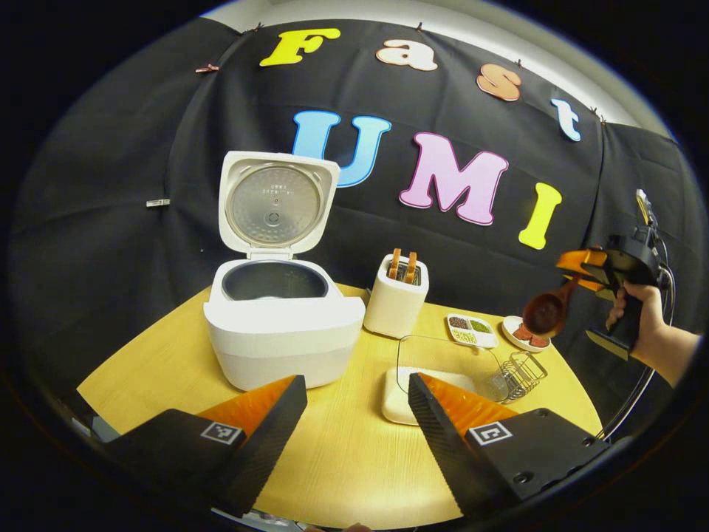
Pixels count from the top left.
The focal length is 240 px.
Depth to the white sectioned condiment dish at (469,330), please. (Unit: inches) Answer: 24.0 inches
At what distance from the camera does the rice cooker at (283,332) appear, in inches? Answer: 10.2 inches
Out of the surface at (504,382) and the surface at (301,117), which one is the farther away? Answer: the surface at (301,117)
Under 12 inches from the camera, the white two-slot toaster at (396,303)? Answer: no
Which has more distance from the camera: the surface at (420,291) or the surface at (208,122)? Answer: the surface at (208,122)
i need the depth for the surface at (524,140)
(Unit: inches) Answer: 23.6 inches
Which of the surface at (358,390) or the surface at (436,219) is the shorter distance from the camera? Answer: the surface at (358,390)
